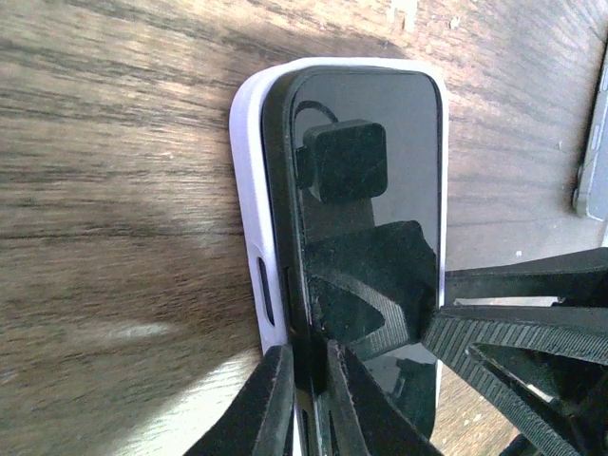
As the crow flies, the phone seen at 370,218 to the spot at 483,237 is 11.1 centimeters.
The distance from the camera to the phone seen at 370,218 is 10.2 centimeters.
Relative to the camera, the spot at 277,294 sits at a depth of 9.2 centimeters.
From where the picture was taken, the spot at 483,237 is about 18.7 centimeters away.
The depth at the spot at 547,389 is 15.3 centimeters.
